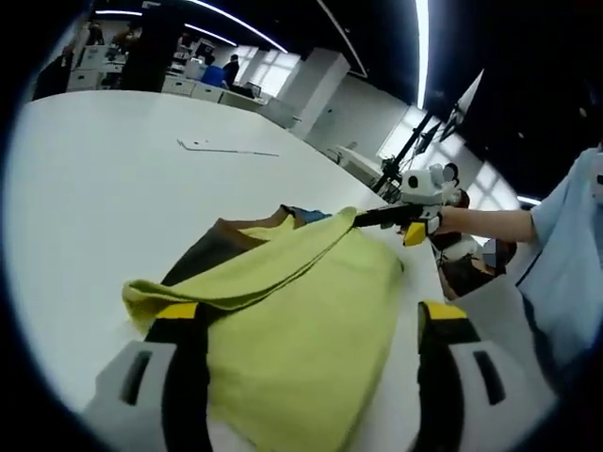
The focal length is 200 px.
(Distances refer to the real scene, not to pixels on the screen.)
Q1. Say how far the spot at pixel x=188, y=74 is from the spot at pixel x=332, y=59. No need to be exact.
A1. 123 inches

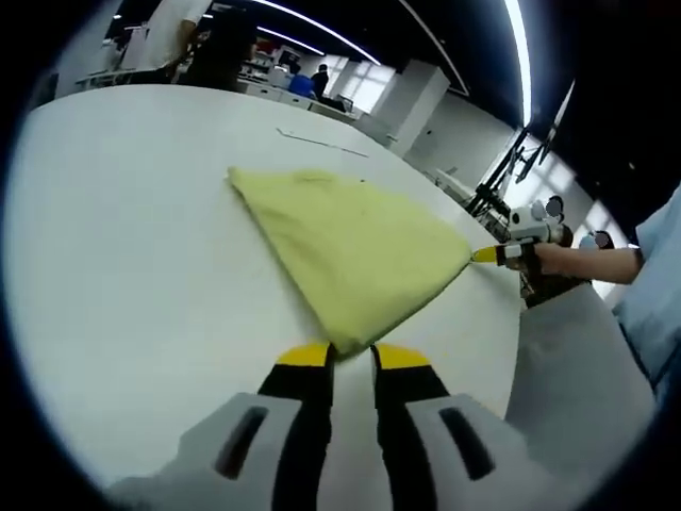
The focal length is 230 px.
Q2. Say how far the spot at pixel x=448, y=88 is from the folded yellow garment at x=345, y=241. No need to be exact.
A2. 229 inches

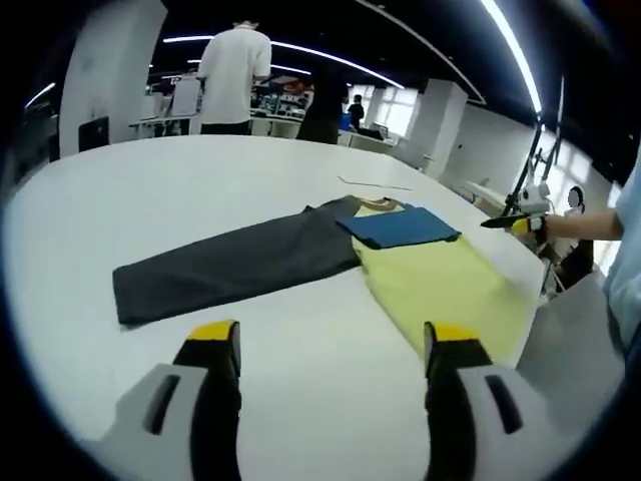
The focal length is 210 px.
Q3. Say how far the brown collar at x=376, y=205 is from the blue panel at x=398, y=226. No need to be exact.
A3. 3 inches

